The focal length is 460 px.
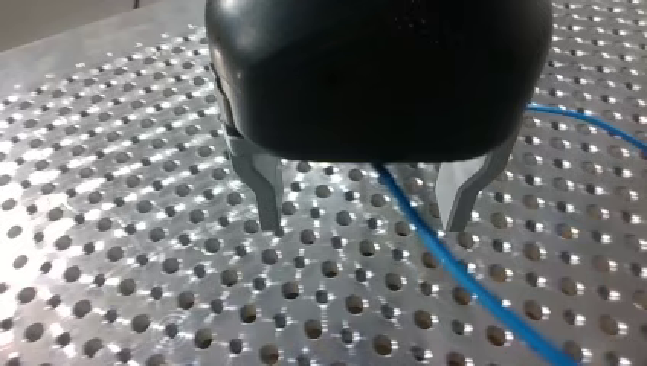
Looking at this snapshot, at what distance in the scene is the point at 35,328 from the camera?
19.8cm

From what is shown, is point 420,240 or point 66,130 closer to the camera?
point 420,240

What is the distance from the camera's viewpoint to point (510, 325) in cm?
18.6

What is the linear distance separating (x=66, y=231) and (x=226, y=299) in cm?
9.3

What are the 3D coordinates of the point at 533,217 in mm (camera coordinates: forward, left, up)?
(218, -96, -9)

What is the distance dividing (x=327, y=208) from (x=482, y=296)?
8.2 centimetres

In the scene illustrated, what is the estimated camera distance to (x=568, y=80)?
0.278 m

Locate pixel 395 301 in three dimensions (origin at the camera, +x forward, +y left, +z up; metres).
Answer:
(0.196, -0.028, -0.044)

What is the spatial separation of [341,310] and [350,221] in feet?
0.156

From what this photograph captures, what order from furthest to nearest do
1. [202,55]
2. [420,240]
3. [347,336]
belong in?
1. [202,55]
2. [420,240]
3. [347,336]

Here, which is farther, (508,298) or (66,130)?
(66,130)

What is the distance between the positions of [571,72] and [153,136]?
0.251m

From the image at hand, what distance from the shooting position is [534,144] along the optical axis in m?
0.249

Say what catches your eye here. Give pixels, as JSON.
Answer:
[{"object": "cable", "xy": [458, 281]}]

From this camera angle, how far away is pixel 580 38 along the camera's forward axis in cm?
30.3

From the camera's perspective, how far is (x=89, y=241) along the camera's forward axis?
22.4 cm

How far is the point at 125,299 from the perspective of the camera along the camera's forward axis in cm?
20.4

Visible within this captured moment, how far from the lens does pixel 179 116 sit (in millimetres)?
277
